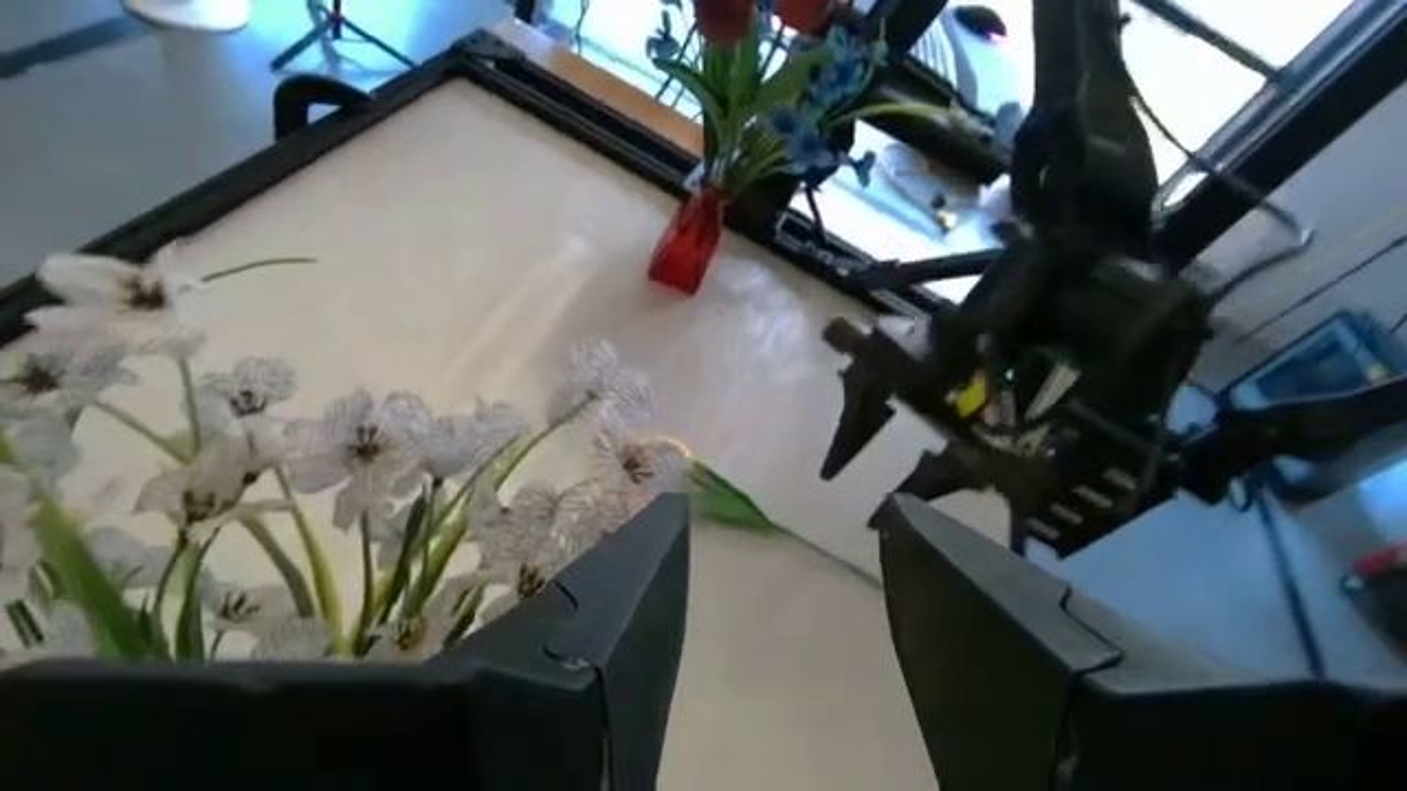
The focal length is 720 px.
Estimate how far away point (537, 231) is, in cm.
68.2
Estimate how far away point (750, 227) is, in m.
0.806
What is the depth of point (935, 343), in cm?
41.4
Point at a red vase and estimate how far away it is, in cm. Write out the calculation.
Pixel: (687, 249)
Edge pixels: (668, 284), (715, 190)
Size in pixels = sqrt((715 - 668)**2 + (284 - 190)**2) = 105 px
Actual size ~ 10.3 cm
Distance from the camera = focal length * actual size / size in pixels = 720 * 10.3 / 105 = 70.6 cm
